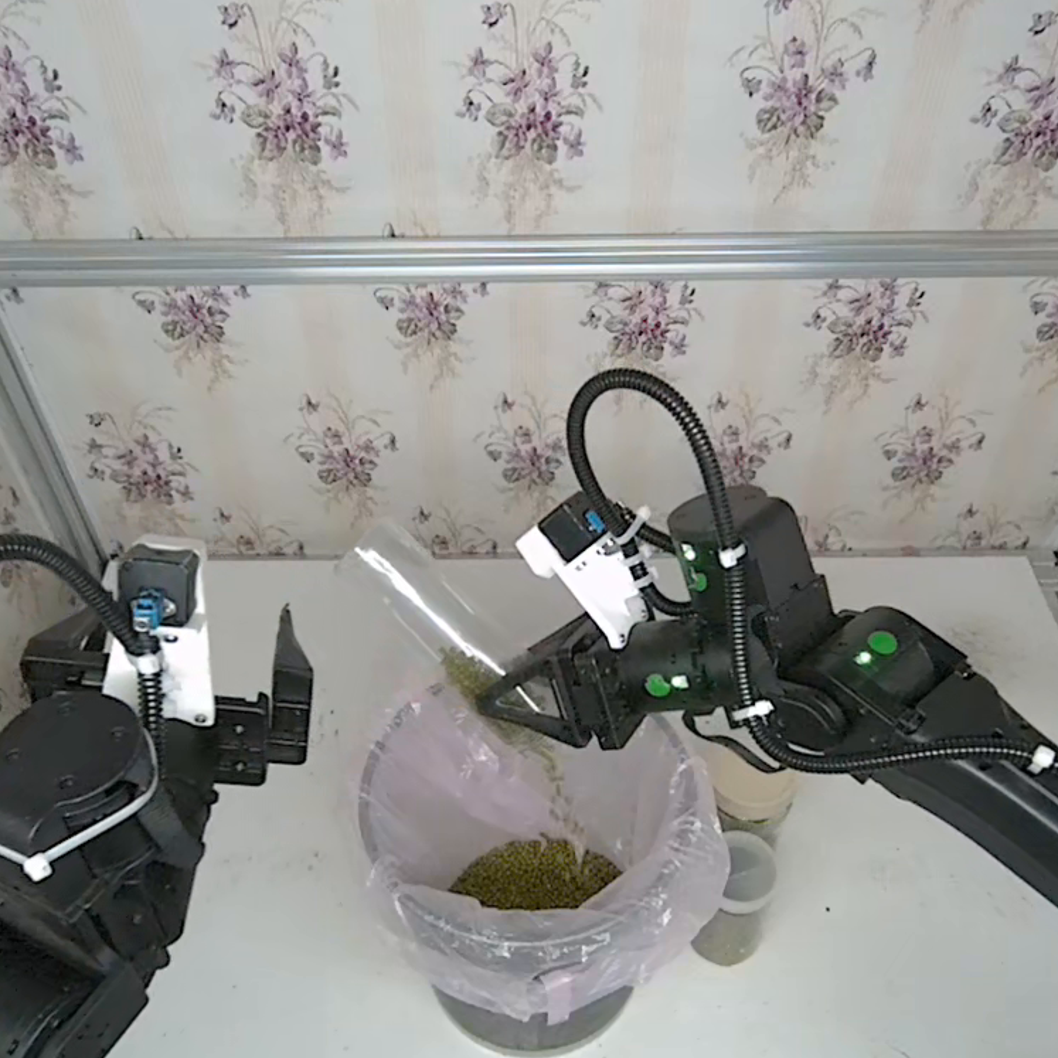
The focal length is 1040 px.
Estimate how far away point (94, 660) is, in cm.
57.2
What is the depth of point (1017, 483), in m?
1.214
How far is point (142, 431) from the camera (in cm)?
113.1
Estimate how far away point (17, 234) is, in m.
0.957
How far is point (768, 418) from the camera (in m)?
1.149
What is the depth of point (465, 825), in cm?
84.0
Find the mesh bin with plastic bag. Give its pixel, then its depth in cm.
(449, 781), 82.8 cm
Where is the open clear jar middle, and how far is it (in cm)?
(751, 860), 87.8 cm
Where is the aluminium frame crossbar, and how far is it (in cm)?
(956, 251), 97.1 cm
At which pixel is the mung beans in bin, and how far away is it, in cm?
(543, 873), 93.0 cm
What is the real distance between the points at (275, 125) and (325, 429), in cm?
32.2
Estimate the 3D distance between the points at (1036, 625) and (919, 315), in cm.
38.3
